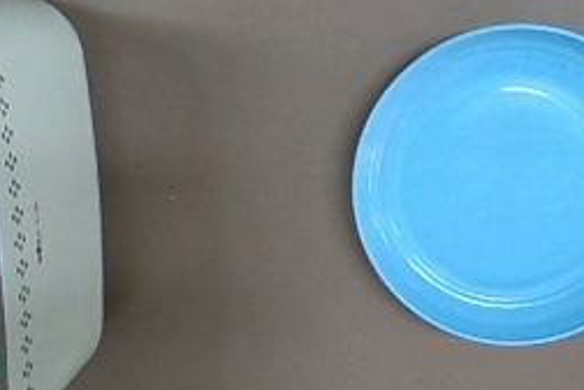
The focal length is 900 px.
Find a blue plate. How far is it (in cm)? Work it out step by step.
Pixel: (520, 159)
Endpoints: (516, 24), (516, 344)
Size in the image = 344 - 24 = 320 px
Real size ≈ 19.8 cm
Distance from the camera = focal length · real size / size in the image = 900 · 19.8 / 320 = 55.7 cm
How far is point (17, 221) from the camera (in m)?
0.435
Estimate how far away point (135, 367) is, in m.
0.597
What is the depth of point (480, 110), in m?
0.553
